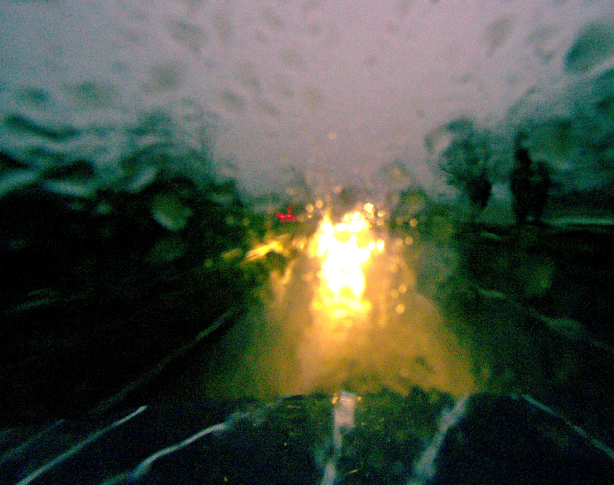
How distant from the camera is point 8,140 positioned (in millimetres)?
24407

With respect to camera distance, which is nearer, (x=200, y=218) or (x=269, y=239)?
(x=200, y=218)

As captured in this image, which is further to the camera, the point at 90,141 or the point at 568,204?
the point at 568,204

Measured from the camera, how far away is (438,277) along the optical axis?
27.7 ft

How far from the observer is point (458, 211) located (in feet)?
83.0

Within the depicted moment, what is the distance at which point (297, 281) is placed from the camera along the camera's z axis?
9420 mm

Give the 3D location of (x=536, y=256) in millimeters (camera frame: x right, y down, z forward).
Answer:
(7632, 499, 10713)

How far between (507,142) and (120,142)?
39.2 m

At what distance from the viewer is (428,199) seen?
62654 millimetres

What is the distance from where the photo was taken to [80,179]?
84.8 feet

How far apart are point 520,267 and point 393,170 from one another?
29.7 meters

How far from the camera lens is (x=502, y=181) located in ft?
110

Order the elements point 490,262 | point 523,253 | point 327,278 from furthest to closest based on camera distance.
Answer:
1. point 523,253
2. point 490,262
3. point 327,278

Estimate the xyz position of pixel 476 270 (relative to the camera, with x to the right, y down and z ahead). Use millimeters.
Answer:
(4694, 767, 9098)

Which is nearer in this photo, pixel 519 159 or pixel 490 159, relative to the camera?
pixel 519 159

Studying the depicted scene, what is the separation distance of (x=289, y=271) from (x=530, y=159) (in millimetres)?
32643

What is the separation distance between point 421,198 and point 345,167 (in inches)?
831

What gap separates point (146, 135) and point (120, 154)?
23862mm

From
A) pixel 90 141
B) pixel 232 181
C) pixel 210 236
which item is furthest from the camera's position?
pixel 232 181

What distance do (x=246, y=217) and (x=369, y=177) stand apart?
26528mm

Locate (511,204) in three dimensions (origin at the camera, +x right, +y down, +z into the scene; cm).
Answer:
(2069, -380, 3253)

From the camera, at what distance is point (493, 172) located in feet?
118

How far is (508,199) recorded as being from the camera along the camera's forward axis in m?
33.6
